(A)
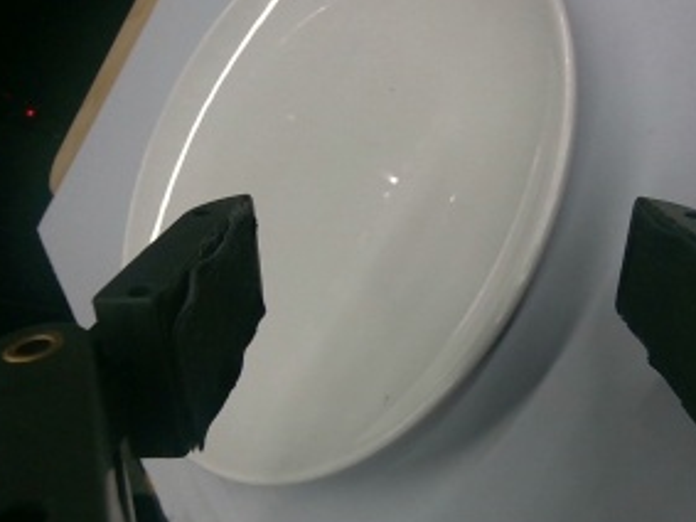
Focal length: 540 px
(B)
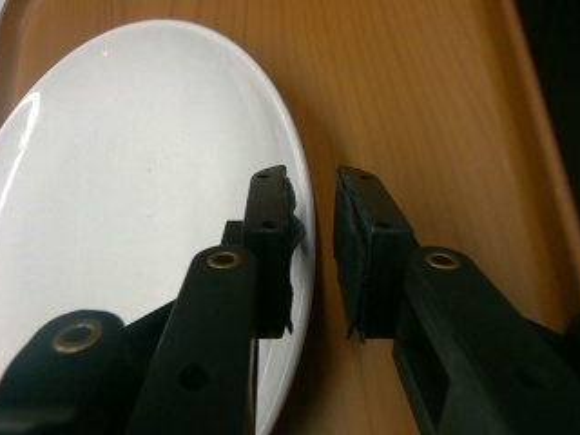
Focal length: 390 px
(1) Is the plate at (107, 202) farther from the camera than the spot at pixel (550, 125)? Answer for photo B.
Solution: yes
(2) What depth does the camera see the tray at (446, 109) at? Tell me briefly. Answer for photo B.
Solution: 0.118 m from the camera.
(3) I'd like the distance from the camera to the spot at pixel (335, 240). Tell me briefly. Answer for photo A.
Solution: The depth is 0.185 m.
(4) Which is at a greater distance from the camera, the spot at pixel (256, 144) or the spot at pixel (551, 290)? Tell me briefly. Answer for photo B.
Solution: My answer is the spot at pixel (256, 144).
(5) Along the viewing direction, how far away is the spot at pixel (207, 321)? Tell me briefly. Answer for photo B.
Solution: I'd estimate 0.061 m.
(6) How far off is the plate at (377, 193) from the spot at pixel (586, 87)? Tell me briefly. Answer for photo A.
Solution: About 0.072 m.
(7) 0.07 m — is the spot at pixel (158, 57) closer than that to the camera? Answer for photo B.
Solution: no
